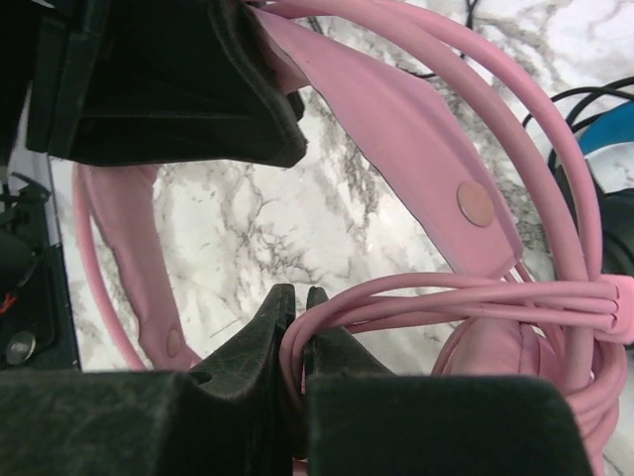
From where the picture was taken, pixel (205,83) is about 0.116 meters away.
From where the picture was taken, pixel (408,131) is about 0.106 meters away.
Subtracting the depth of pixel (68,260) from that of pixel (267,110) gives -0.308 meters.
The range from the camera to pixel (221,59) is 0.108 meters.
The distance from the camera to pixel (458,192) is 0.104 meters.
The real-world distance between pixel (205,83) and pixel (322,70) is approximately 0.034 meters.
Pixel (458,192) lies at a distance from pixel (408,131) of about 0.019 meters.
